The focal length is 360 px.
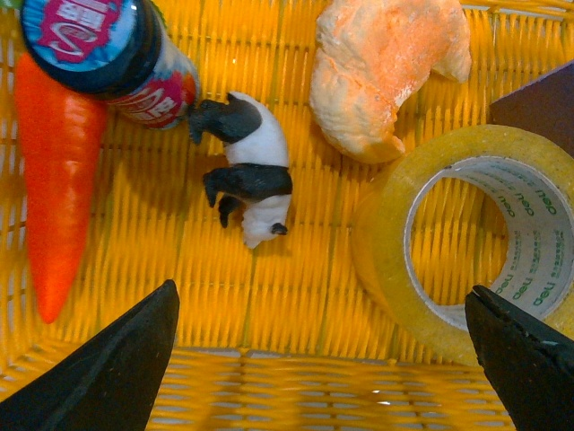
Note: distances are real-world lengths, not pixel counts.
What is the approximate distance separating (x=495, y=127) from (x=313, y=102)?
3.31 inches

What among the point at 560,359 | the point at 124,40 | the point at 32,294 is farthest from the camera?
the point at 32,294

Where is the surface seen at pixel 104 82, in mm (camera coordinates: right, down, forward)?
(-66, -50, 129)

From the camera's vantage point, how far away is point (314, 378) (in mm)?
190

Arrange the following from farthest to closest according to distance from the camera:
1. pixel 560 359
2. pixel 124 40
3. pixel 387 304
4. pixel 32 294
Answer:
pixel 32 294
pixel 387 304
pixel 124 40
pixel 560 359

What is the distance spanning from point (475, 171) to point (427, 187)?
0.131ft

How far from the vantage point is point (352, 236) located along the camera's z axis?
20.0cm

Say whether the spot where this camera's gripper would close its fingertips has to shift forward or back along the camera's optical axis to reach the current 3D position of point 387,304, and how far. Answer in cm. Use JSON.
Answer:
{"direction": "forward", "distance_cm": 5.6}

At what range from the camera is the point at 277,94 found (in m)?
0.21

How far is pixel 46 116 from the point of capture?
6.56 inches

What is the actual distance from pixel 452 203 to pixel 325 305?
0.10 metres

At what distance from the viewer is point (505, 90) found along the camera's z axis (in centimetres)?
21.2

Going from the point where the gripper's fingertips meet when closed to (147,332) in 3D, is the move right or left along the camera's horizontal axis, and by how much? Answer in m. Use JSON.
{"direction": "left", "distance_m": 0.041}

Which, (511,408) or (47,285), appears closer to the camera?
(511,408)

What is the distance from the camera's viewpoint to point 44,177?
175mm

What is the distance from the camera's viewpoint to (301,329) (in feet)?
0.68

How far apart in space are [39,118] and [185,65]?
0.239ft

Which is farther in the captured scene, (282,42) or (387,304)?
(282,42)

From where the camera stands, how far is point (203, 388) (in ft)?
0.59

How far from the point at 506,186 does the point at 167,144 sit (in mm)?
184

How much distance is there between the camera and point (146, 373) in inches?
3.26

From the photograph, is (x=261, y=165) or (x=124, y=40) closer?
(x=124, y=40)

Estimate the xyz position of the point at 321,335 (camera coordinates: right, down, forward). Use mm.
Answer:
(20, 66, 205)

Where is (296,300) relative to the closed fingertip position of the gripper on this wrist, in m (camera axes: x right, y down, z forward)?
(-0.003, 0.024, 0.102)

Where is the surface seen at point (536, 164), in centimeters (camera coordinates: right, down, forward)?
(11.4, -2.5, 16.1)

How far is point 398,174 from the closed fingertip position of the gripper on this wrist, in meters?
0.08

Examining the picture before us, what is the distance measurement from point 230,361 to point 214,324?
0.073 feet
